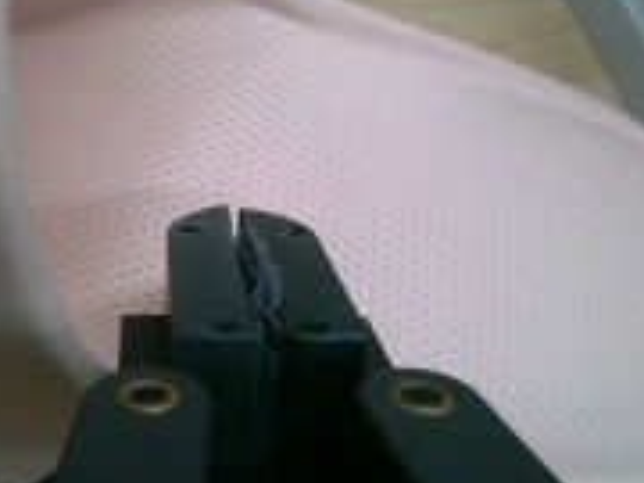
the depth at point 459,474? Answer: 6.6 cm.
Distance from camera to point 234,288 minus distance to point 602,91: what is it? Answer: -11.8 cm.
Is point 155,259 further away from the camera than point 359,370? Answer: Yep.
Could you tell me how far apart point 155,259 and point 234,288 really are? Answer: 3.3 cm.
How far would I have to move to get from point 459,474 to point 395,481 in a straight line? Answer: 0.5 cm.
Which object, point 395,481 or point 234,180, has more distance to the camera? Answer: Point 234,180.
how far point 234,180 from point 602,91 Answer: 11.4 cm.
